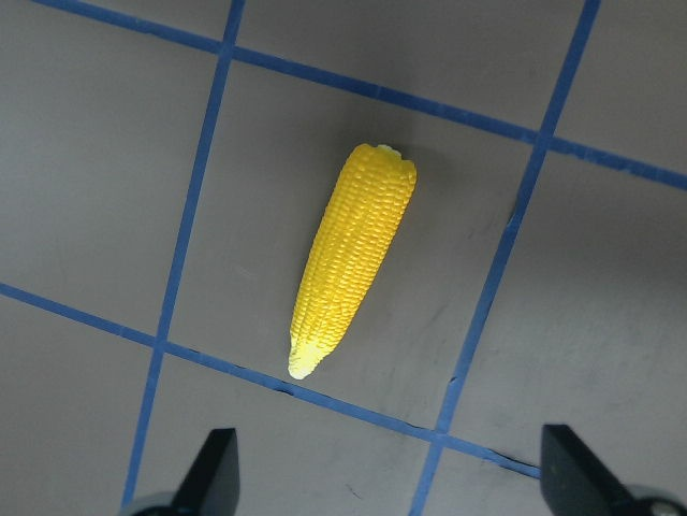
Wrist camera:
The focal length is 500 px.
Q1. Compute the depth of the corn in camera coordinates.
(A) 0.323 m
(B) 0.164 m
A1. A

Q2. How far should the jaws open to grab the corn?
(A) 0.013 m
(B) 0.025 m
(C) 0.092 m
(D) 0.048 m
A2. D

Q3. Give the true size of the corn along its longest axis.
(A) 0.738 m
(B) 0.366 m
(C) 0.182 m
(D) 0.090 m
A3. C

